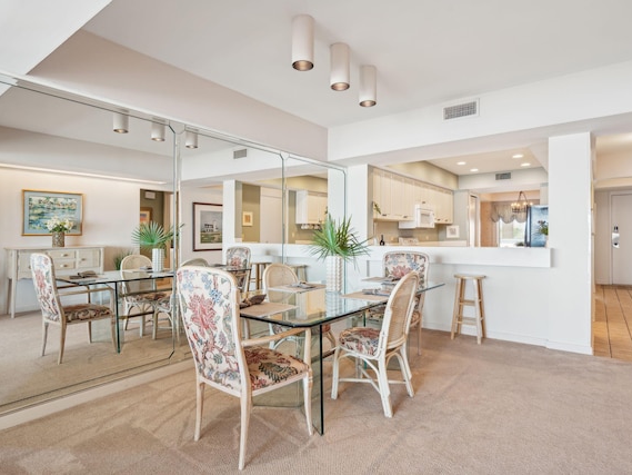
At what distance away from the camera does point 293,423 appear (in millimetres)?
2319

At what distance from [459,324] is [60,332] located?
3.67 m

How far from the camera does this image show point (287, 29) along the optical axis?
8.72ft

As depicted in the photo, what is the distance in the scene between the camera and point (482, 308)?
13.7ft

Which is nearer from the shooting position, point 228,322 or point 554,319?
point 228,322

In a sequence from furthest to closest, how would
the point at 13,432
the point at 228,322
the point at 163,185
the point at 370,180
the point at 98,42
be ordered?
the point at 370,180 → the point at 163,185 → the point at 98,42 → the point at 13,432 → the point at 228,322

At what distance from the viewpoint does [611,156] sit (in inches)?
252

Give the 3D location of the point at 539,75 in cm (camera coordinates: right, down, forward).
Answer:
(196, -142, 339)

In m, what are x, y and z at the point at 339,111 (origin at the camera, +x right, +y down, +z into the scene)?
(0.26, -1.42, 4.38)

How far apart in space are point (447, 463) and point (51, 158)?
307 centimetres

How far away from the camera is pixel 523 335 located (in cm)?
402

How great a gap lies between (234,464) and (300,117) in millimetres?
3684

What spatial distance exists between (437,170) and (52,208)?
21.3ft

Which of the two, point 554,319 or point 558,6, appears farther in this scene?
point 554,319

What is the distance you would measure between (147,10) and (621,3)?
2.92 metres

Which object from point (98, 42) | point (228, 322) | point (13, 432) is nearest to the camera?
point (228, 322)

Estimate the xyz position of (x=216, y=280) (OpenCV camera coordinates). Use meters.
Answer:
(-0.47, 0.21, 1.84)

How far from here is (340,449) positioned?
79.9 inches

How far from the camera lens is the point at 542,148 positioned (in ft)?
13.9

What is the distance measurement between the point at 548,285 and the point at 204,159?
3.59 metres

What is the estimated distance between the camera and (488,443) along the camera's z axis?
2089 mm

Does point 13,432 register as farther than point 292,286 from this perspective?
No

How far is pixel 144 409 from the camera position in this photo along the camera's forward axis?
252 cm
